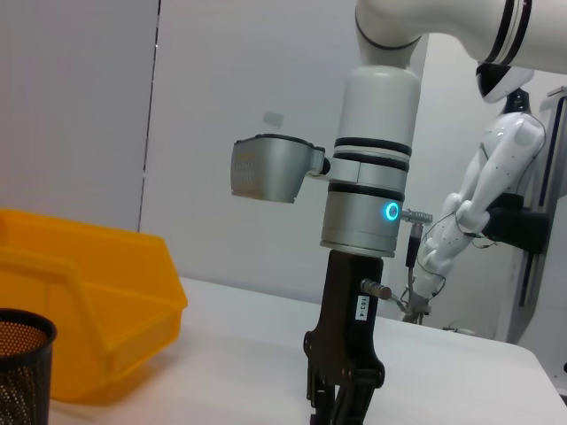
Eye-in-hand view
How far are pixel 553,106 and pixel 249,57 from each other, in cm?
156.2 cm.
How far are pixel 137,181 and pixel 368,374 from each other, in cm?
55.6 cm.
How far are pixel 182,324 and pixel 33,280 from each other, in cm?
24.4 cm.
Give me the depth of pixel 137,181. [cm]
84.4 cm.
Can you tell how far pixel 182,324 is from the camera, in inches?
25.1 in.
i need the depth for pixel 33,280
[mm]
418 mm.
